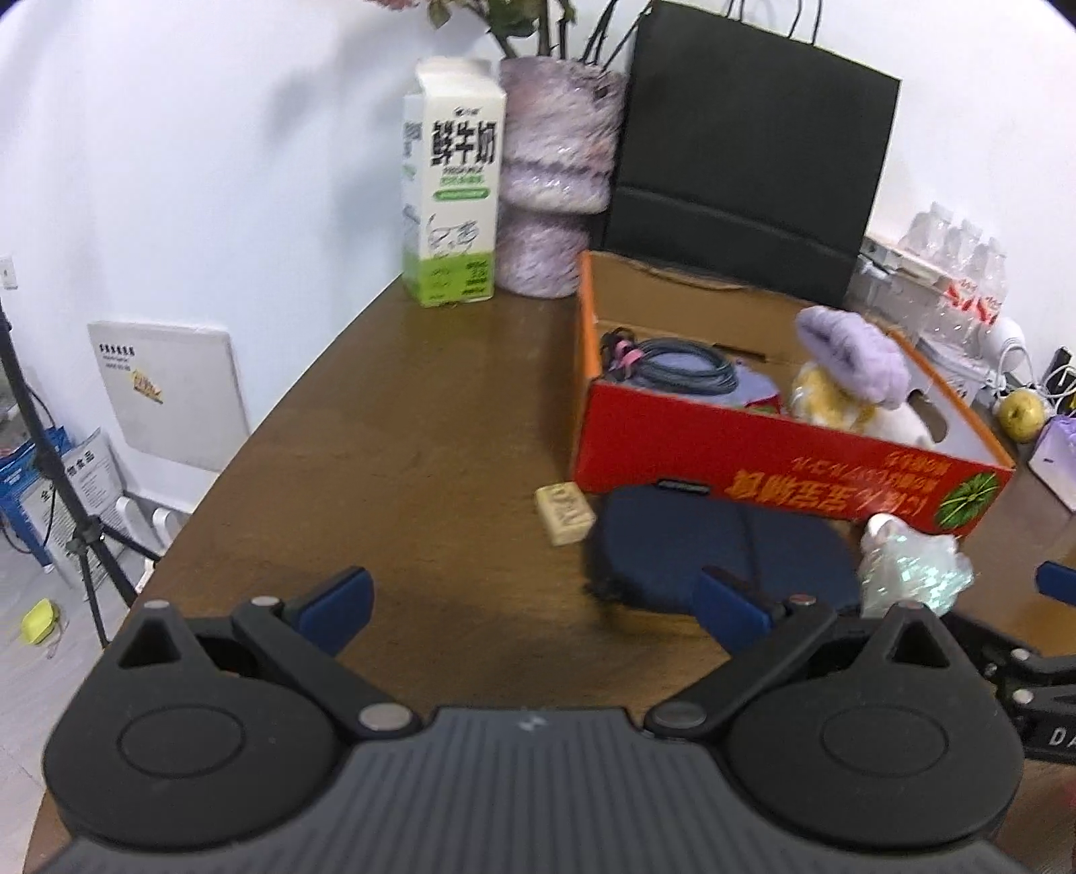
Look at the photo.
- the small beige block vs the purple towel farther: The purple towel.
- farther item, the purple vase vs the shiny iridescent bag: The purple vase.
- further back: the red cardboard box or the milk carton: The milk carton.
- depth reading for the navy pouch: 22 centimetres.
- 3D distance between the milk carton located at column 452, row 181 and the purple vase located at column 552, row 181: 9 centimetres.
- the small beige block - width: 3 centimetres.
